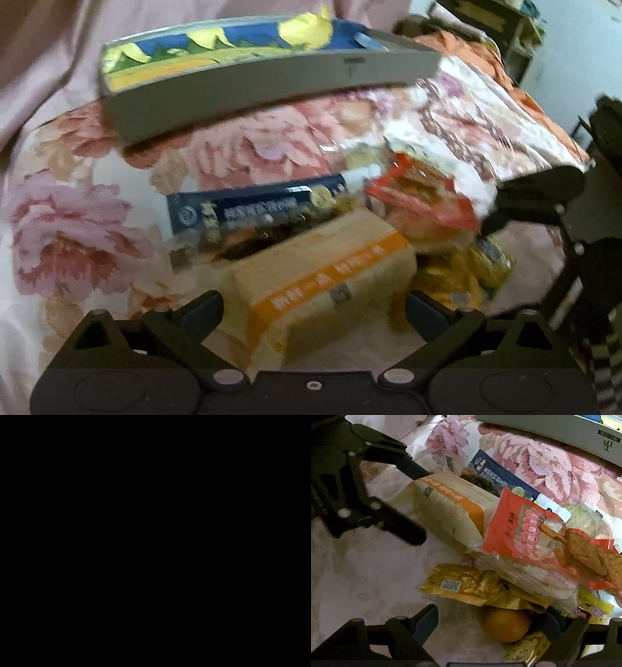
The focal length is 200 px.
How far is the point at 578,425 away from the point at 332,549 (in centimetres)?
31.1

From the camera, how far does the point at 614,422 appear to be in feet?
0.887

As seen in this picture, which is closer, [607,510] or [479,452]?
[607,510]

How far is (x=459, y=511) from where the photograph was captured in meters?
0.165

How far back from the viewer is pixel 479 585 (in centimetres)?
14.0

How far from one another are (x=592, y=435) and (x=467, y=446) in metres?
0.180

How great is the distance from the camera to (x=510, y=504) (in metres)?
0.157

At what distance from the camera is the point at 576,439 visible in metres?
0.165

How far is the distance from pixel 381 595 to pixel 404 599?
2.5cm

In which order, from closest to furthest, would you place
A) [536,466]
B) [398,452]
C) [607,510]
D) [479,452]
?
[607,510]
[398,452]
[536,466]
[479,452]

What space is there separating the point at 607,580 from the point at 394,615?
0.183 metres

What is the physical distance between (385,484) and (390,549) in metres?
0.144

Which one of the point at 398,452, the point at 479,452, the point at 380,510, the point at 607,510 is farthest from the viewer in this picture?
the point at 479,452

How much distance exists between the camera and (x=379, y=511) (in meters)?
0.127

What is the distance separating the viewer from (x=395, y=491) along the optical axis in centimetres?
28.1

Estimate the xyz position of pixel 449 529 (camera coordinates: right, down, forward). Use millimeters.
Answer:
(-15, -10, 177)

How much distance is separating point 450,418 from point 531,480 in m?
0.181

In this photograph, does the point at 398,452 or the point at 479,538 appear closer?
the point at 479,538

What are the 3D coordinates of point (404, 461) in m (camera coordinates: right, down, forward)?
(-0.072, -0.092, 0.215)

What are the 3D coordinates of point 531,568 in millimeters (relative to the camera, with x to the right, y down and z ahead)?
(40, 17, 123)

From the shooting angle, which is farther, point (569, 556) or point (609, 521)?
point (609, 521)

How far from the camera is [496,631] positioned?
134 mm

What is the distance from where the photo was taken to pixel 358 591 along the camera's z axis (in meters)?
0.181
